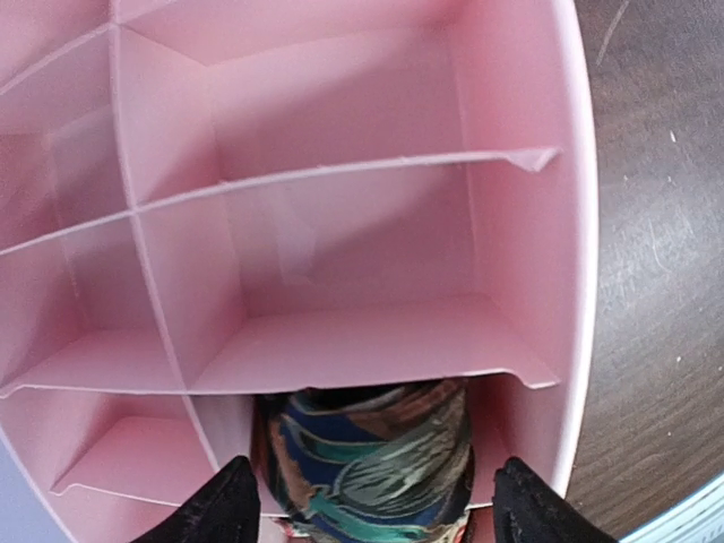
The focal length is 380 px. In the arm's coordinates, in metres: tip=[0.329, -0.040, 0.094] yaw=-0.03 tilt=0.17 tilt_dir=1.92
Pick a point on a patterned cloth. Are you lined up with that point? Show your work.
Patterned cloth: pixel (370, 470)
Where the gripper would land: (377, 464)
Gap right in the picture ~ -0.002 m
Gap up in the picture ~ -0.002 m
Picture right, in the arm's axes = (cos(yaw), sin(yaw)) = (cos(-0.03), sin(-0.03)) = (1.000, -0.030)
Picture up, in the arm's axes = (-sin(yaw), cos(yaw)) = (0.030, 1.000)
Move = gap right * picture right + gap up * picture up = -0.002 * (1.000, -0.030) + (-0.002) * (0.030, 1.000) = (-0.002, -0.002) m
New position = tip + move = (0.329, -0.040) + (-0.002, -0.002) = (0.327, -0.042) m
Distance to move = sqrt((-0.002)**2 + (-0.002)**2) = 0.003 m
Lined up (within 0.02 m)? 0.003 < 0.02, so yes
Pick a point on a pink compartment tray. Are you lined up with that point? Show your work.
Pink compartment tray: pixel (263, 195)
Where the gripper would land: (377, 464)
Gap right in the picture ~ -0.052 m
Gap up in the picture ~ 0.071 m
Picture right, in the arm's axes = (cos(yaw), sin(yaw)) = (cos(-0.03), sin(-0.03)) = (1.000, -0.030)
Picture up, in the arm's axes = (-sin(yaw), cos(yaw)) = (0.030, 1.000)
Move = gap right * picture right + gap up * picture up = -0.052 * (1.000, -0.030) + 0.071 * (0.030, 1.000) = (-0.050, 0.073) m
New position = tip + move = (0.329, -0.040) + (-0.050, 0.073) = (0.279, 0.033) m
Distance to move = sqrt((-0.050)**2 + 0.073**2) = 0.088 m
Lined up (within 0.02 m)? 0.088 >= 0.02, so no
